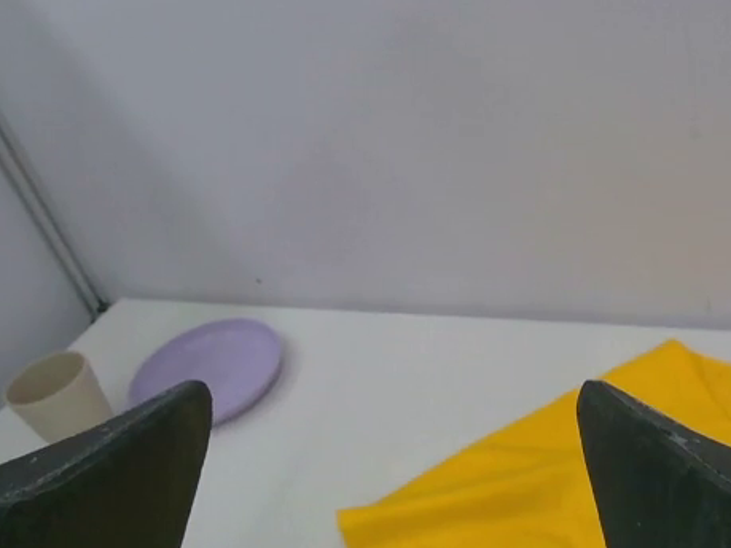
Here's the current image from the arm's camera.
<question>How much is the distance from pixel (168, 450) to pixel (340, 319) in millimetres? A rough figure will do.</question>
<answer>About 733 millimeters.</answer>
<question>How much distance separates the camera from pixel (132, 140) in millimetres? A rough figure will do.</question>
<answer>About 863 millimeters.</answer>
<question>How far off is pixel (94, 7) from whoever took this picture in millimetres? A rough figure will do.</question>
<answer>About 763 millimeters.</answer>
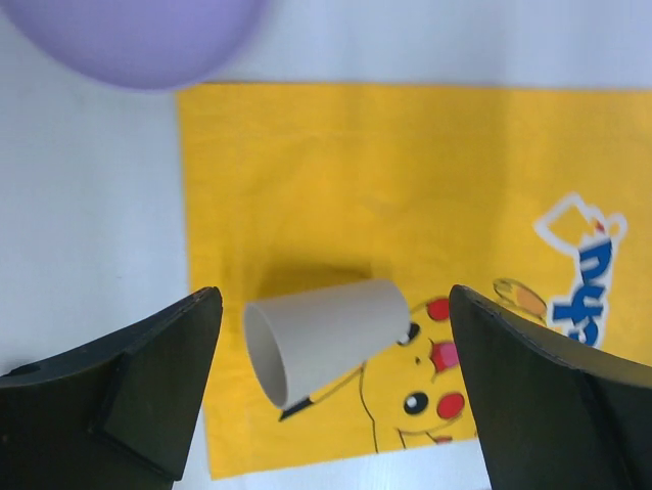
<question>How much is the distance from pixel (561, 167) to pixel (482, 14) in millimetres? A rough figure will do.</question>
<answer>About 171 millimeters.</answer>
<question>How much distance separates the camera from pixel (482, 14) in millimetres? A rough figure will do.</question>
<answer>About 360 millimeters.</answer>
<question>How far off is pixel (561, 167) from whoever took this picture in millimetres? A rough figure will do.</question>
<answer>About 407 millimeters.</answer>
